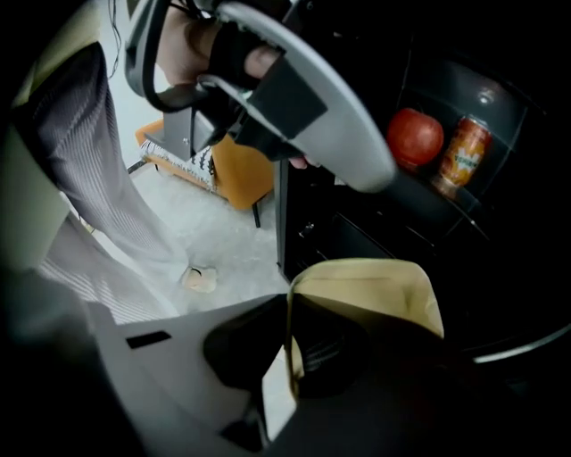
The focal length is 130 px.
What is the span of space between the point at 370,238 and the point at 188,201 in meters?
0.975

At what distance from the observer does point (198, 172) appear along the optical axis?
41.6cm

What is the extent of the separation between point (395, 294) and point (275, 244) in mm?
479

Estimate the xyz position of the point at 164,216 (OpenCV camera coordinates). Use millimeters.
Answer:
(-768, -64, 670)

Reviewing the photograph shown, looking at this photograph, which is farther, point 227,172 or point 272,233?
point 272,233

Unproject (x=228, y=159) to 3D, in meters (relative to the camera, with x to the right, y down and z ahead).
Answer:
(-0.166, -0.191, 0.341)

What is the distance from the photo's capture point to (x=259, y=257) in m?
0.527

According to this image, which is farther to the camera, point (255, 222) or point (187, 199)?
point (187, 199)

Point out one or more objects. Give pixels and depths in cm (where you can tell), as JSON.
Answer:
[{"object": "container", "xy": [365, 294]}, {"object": "apple", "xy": [415, 137]}, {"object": "small scrap", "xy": [197, 278], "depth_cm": 41.5}]

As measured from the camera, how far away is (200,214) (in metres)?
0.676

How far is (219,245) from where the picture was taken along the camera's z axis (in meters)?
0.555

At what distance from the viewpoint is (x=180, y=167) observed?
1.530 ft

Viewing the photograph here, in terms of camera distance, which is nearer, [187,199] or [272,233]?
[272,233]

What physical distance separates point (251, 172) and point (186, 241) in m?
0.473

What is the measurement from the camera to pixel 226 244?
56.1cm

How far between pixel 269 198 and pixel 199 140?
70.7 centimetres

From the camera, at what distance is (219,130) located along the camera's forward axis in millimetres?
68

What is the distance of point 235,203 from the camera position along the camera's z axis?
46.2 centimetres
